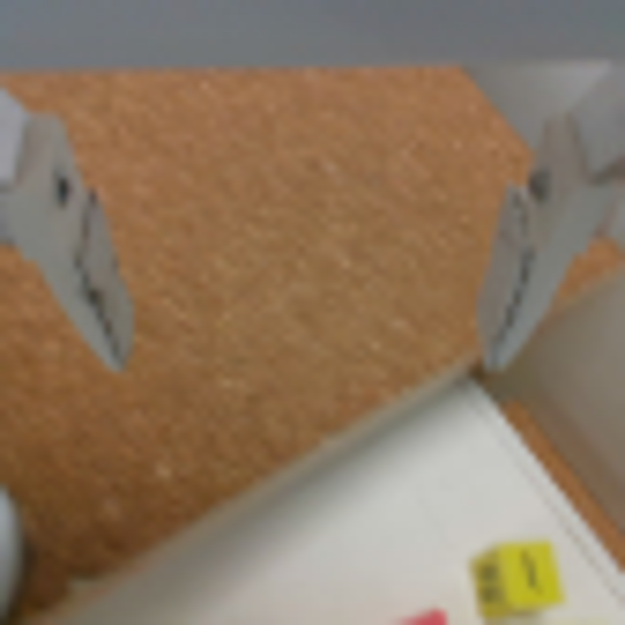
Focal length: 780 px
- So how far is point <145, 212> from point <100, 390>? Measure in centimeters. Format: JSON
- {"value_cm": 9.1}
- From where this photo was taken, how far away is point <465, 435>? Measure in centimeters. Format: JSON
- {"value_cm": 49.9}
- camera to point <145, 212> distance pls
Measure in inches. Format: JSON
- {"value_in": 14.4}
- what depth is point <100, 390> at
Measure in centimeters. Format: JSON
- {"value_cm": 31.9}
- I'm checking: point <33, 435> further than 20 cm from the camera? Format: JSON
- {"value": true}
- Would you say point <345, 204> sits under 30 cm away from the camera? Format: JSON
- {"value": false}
